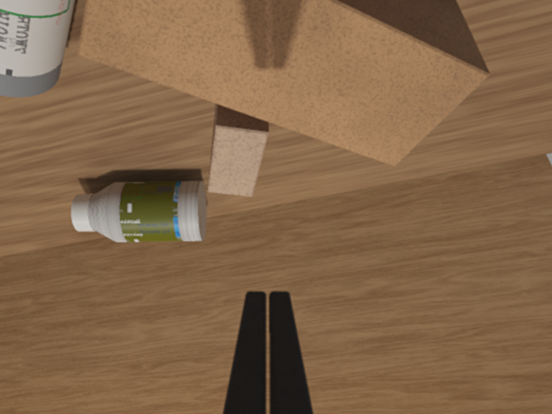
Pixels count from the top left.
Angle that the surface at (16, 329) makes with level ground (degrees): 90
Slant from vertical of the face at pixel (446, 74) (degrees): 90
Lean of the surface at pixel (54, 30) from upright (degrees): 31
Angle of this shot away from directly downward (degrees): 53
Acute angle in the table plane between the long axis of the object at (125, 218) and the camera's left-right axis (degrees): 0
